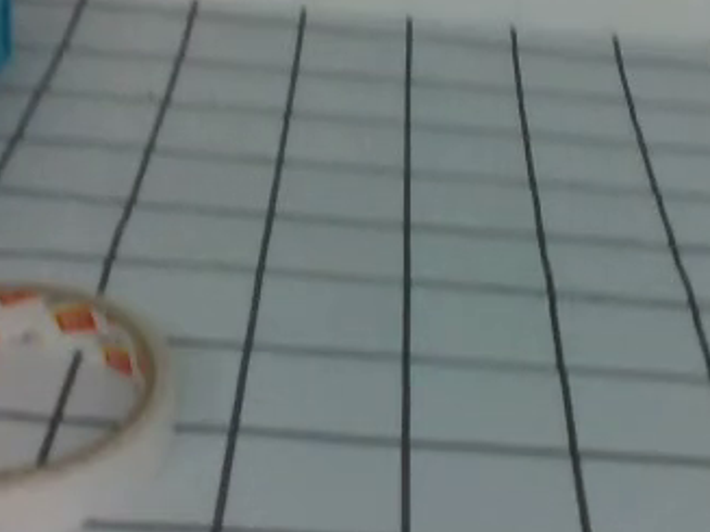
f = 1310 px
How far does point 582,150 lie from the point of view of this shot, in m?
0.526 m
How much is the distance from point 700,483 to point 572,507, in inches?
1.6 in
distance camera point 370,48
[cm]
58.4 cm
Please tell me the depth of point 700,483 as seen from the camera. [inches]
14.5 in
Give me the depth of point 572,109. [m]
0.554 m
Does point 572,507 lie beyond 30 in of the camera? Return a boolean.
False
